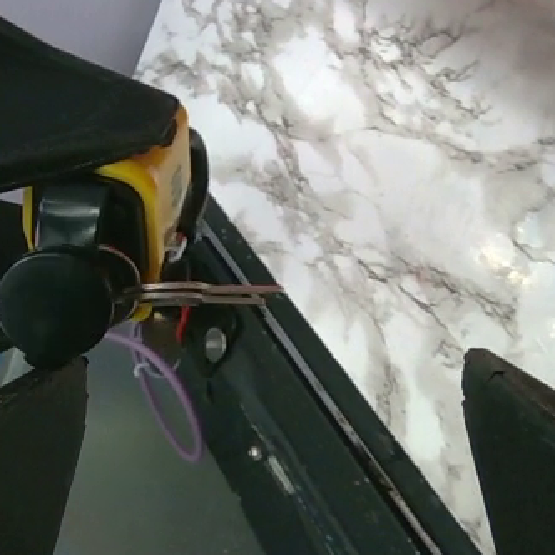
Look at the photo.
1. Side offset from my fingertips to the black round knob? Reply in plain English.
Maybe 3.9 cm left.
